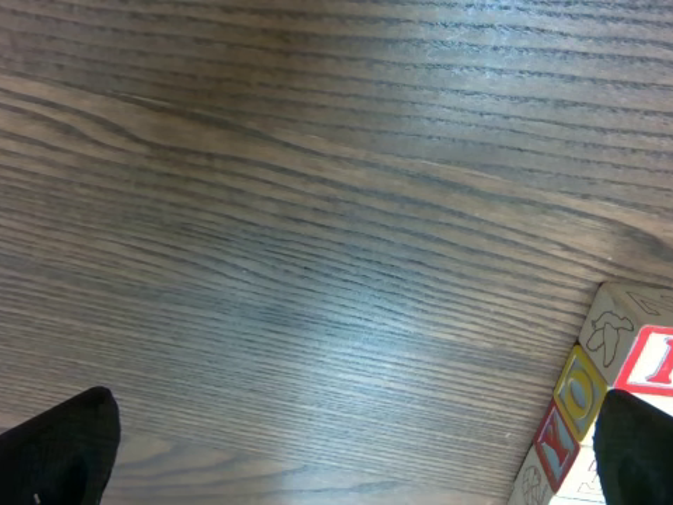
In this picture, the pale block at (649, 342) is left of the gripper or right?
right
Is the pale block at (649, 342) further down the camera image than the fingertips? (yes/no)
No
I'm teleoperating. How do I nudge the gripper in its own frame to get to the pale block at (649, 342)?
Right: 104 mm, down: 24 mm and forward: 56 mm
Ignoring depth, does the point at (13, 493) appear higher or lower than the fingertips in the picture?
Lower
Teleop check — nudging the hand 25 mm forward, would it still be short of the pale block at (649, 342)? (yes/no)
Yes
